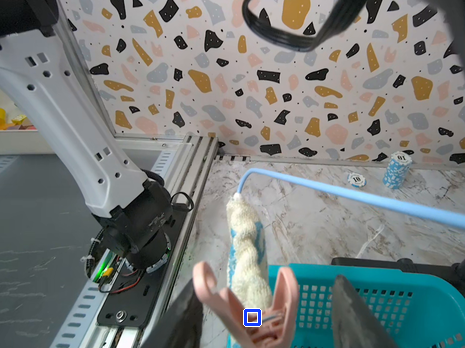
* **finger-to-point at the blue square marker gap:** 2 cm.
